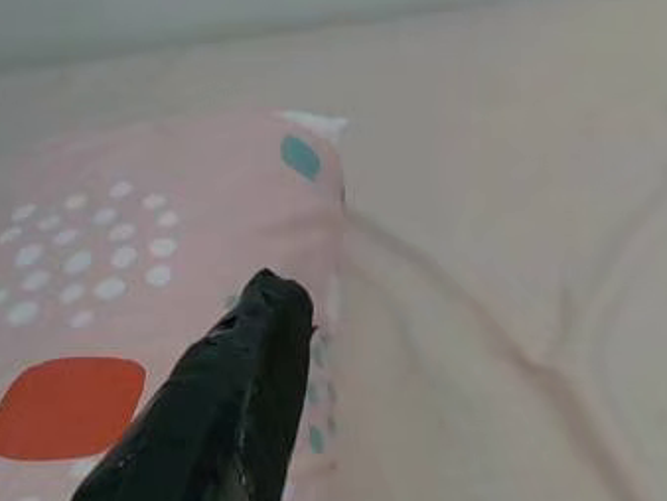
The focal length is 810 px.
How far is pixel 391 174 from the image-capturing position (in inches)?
28.16

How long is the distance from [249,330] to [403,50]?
806 mm

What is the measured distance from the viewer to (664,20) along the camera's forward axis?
843 mm

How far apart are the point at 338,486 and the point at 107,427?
17.8 cm

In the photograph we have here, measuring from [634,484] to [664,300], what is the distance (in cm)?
15.6

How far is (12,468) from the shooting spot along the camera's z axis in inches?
13.48

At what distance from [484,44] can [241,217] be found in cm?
47.1

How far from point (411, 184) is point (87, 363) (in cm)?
38.0

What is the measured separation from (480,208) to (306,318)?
1.885ft

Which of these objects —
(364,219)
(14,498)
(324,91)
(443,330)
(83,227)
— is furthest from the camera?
(324,91)

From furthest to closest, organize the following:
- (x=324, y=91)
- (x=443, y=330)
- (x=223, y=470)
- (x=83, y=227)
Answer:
(x=324, y=91) → (x=443, y=330) → (x=83, y=227) → (x=223, y=470)

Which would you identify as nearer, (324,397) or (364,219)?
(324,397)

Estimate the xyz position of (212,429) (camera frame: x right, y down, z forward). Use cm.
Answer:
(-1.1, 1.6, 7.5)

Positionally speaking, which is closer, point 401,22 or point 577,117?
point 577,117

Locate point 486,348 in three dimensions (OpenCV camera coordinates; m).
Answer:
(0.106, 0.067, 0.553)

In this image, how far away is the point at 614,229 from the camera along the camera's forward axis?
0.623 metres

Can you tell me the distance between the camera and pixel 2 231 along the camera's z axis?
0.471 meters

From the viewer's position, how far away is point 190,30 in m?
0.926

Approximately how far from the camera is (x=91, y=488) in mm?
74

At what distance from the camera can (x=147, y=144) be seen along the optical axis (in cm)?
53.0

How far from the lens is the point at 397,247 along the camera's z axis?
640 millimetres

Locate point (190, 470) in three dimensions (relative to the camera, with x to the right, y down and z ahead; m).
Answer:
(-0.012, 0.019, 0.071)
